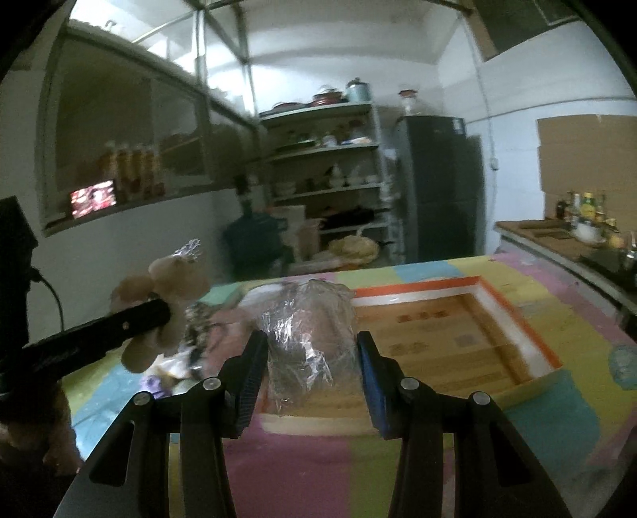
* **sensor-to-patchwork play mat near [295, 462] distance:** 15.8 cm
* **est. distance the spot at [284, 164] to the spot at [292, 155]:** 21.9 cm
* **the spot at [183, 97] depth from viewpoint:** 87.7 cm
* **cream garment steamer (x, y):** Can't see any cream garment steamer
